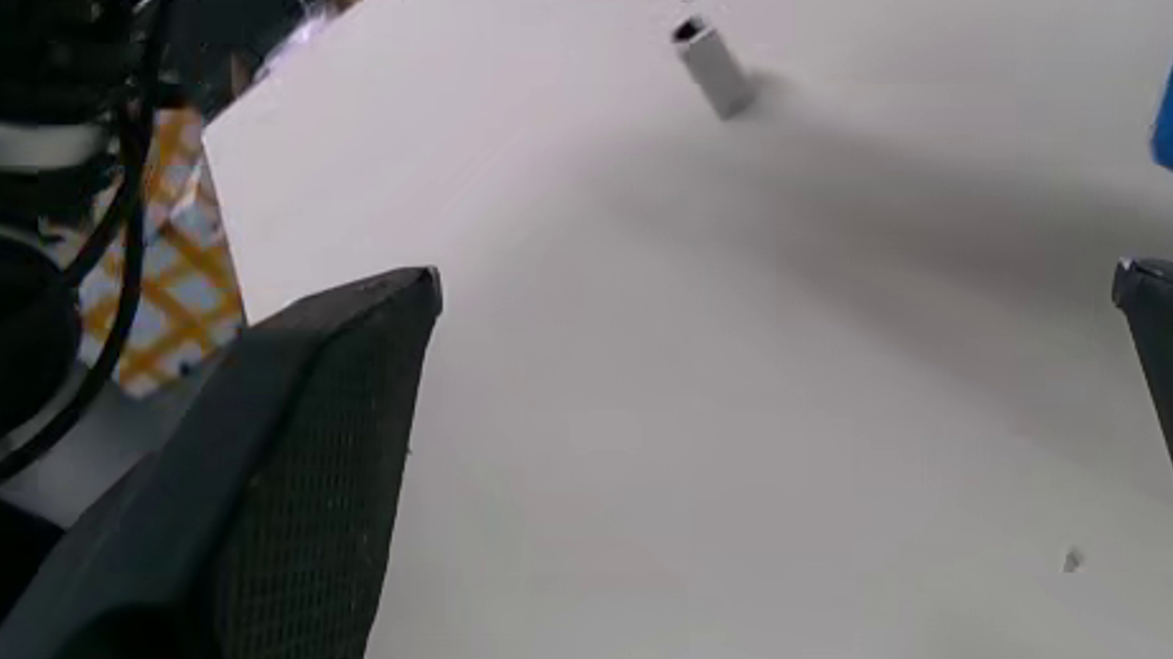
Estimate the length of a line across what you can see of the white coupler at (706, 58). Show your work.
True size: about 4.0 cm
Endpoints: (680, 21), (743, 110)
Size in pixels = sqrt((743 - 680)^2 + (110 - 21)^2) = 109 px
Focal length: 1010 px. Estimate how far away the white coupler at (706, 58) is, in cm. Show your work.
Depth = focal length * true size / size in pixels = 1010 * 4.0 / 109 = 37.1 cm
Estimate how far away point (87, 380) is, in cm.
29.7
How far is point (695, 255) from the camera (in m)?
0.332
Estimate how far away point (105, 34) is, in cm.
26.4
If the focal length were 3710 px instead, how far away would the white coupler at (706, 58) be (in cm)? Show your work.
Depth = focal length * true size / size in pixels = 3710 * 4.0 / 109 = 136.1 cm
